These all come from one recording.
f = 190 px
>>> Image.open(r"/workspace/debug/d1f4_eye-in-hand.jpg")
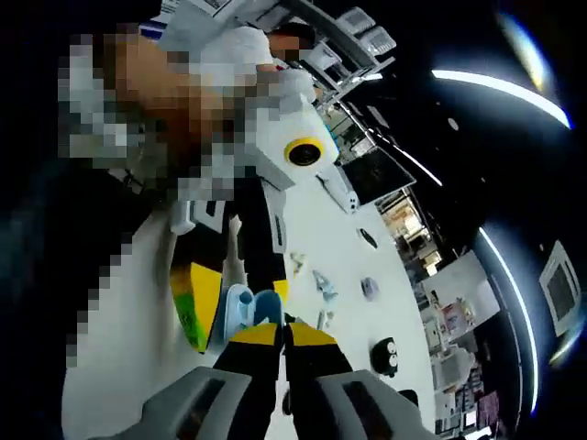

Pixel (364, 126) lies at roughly 518.9 centimetres from the camera.
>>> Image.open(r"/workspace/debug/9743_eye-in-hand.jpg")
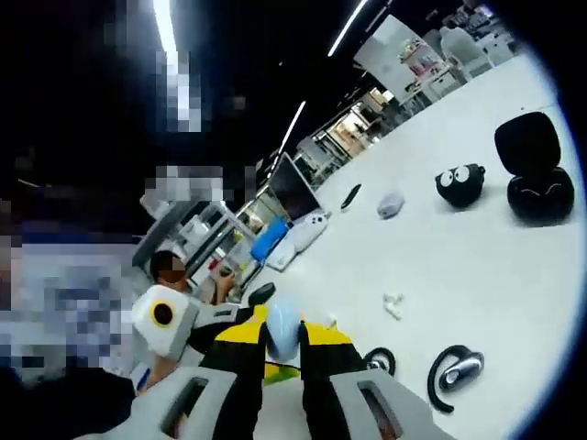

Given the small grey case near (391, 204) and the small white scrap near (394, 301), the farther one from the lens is the small grey case.
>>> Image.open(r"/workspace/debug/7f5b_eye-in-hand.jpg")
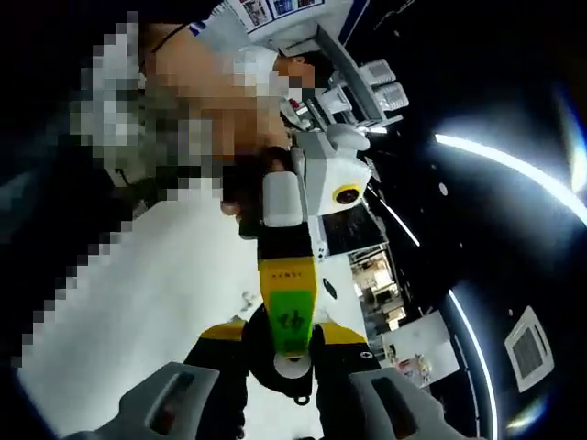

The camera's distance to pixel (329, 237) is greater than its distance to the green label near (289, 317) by 67.3 centimetres.
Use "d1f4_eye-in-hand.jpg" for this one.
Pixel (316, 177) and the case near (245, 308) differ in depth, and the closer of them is the case near (245, 308).
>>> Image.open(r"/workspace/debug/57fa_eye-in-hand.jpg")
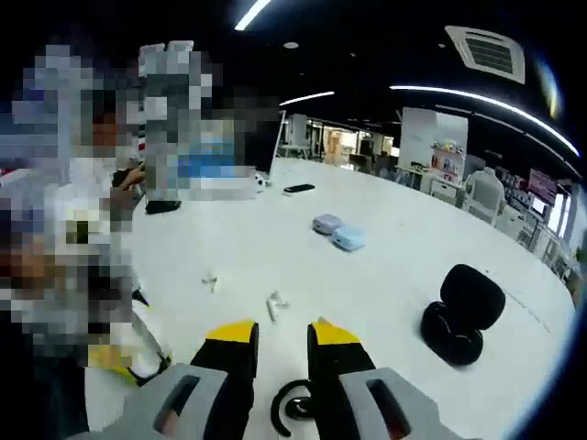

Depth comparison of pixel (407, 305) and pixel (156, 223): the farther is pixel (156, 223).
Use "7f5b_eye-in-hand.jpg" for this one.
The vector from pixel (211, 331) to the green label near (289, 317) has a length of 4.1 centimetres.
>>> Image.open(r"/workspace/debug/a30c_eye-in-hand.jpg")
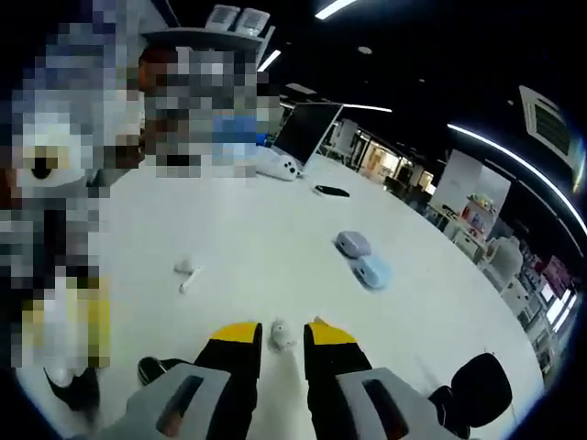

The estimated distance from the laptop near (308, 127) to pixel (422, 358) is 64.3 centimetres.
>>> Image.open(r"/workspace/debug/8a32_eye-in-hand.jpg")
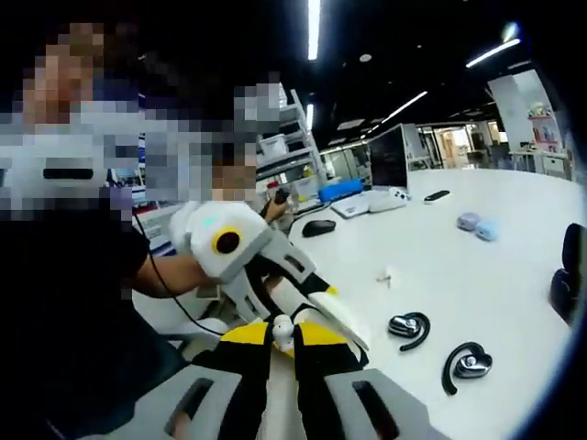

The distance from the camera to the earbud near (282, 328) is 11.2 centimetres.
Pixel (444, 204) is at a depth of 39.1 centimetres.
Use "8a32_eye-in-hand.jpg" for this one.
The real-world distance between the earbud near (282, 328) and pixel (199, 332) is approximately 37.9 centimetres.
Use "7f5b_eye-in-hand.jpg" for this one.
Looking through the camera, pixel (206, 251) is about 22.4 centimetres away.
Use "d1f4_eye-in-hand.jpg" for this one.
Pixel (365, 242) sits 58.6 centimetres from the camera.
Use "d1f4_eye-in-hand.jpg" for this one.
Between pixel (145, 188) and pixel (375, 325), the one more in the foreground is pixel (145, 188).
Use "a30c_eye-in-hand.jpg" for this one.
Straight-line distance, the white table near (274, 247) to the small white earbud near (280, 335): 11.3 centimetres.
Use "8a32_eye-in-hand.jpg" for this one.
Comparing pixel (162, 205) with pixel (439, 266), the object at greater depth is pixel (162, 205).
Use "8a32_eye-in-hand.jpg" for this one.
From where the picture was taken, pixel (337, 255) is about 36.1 centimetres away.
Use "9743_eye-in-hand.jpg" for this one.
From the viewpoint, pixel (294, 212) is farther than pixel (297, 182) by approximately 17.2 centimetres.
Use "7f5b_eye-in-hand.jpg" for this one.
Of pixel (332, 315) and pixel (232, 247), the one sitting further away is pixel (332, 315).
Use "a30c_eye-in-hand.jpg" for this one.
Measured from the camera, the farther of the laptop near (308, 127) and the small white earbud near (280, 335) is the laptop.
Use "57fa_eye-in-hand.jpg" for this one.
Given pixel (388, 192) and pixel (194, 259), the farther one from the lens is pixel (388, 192).
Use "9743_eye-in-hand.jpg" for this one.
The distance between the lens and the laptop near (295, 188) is 71.0 centimetres.
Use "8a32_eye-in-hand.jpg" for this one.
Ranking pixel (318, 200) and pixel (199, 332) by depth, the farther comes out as pixel (318, 200).
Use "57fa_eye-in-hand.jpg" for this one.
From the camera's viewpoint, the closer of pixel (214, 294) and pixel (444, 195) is pixel (214, 294).
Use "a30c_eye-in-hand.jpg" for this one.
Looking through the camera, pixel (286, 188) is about 42.9 centimetres away.
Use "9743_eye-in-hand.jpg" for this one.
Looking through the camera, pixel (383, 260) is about 23.6 centimetres away.
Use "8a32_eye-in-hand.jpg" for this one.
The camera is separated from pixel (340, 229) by 51.2 centimetres.
